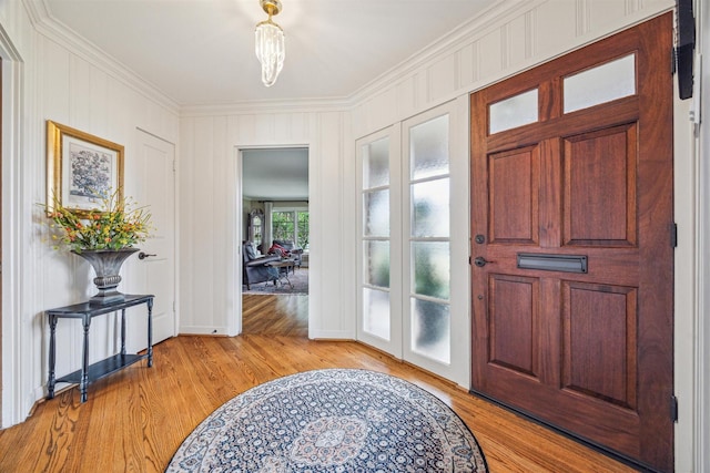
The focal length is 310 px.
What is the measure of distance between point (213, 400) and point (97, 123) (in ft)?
7.64

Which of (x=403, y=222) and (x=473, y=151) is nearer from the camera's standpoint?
(x=473, y=151)

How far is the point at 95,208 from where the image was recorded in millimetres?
2420

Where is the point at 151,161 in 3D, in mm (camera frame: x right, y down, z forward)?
(-2011, -745, 3041)

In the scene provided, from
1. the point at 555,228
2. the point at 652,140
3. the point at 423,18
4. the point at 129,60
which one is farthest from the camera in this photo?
the point at 129,60

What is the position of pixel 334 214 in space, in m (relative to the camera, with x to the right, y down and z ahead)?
(-0.22, -0.23, 3.24)

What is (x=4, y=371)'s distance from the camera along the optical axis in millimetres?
1735

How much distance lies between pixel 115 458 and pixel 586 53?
3103 mm

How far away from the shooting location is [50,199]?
207 cm

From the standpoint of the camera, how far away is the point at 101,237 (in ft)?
7.15

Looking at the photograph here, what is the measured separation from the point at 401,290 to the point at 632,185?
1.68m

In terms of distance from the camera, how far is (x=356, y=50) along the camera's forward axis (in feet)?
7.81

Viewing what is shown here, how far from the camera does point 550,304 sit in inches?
67.4

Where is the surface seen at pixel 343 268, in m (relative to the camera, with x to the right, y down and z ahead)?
(-0.12, 0.34, 3.21)

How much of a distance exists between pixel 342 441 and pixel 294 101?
3.04m

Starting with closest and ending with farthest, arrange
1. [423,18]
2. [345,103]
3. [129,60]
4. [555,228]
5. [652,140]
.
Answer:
[652,140] → [555,228] → [423,18] → [129,60] → [345,103]

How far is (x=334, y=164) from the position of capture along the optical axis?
324 centimetres

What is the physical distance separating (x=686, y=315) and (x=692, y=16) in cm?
114

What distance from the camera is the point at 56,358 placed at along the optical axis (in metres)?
2.10

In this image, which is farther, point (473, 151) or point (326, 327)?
point (326, 327)

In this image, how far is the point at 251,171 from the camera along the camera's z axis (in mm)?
6531

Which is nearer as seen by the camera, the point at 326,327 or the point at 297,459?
the point at 297,459

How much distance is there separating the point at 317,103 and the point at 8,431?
328cm
